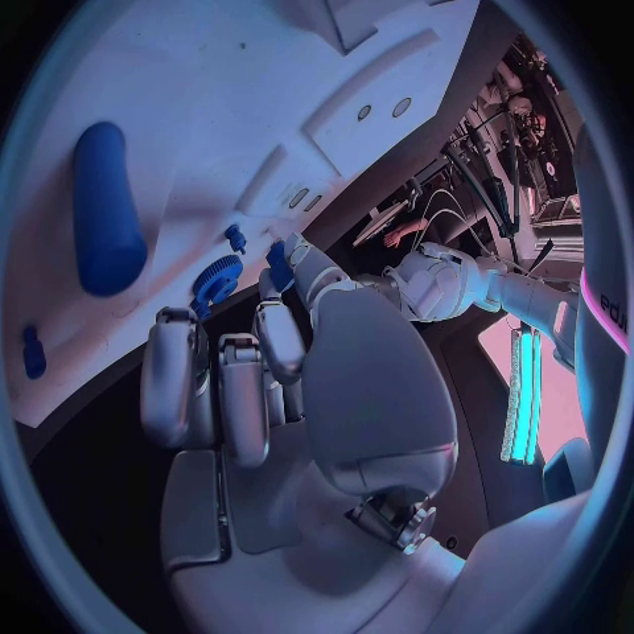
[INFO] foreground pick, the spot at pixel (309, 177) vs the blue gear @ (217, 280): The spot at pixel (309, 177)
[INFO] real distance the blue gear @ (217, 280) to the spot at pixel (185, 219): 0.09 m
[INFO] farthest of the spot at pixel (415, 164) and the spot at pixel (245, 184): The spot at pixel (415, 164)
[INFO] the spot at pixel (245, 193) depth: 0.11 m
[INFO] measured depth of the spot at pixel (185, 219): 0.09 m
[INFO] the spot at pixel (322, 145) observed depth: 0.11 m
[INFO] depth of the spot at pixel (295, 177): 0.12 m
